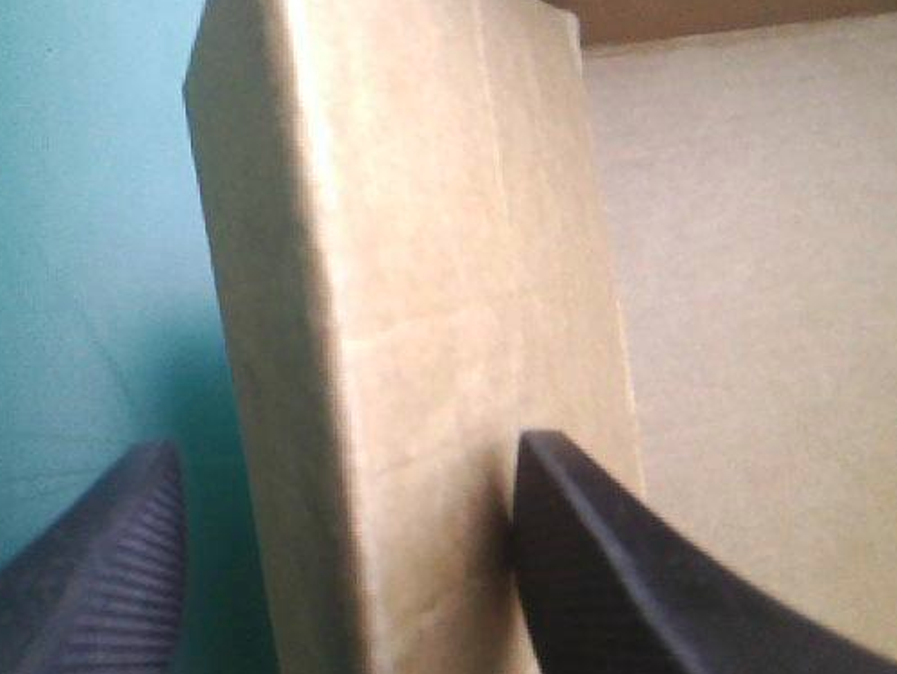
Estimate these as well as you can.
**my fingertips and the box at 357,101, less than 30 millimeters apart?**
nope

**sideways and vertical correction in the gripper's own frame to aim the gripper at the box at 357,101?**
right: 1 millimeter, then up: 52 millimeters

